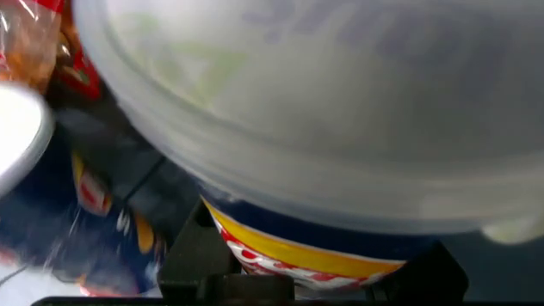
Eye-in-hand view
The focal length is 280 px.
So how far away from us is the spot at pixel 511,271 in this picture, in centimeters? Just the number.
27.5
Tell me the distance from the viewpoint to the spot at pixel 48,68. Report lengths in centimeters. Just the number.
36.0
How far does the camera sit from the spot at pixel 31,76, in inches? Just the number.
13.7
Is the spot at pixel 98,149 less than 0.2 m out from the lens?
No
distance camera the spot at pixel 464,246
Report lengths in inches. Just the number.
11.3
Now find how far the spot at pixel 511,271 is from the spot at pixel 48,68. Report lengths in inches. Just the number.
22.5
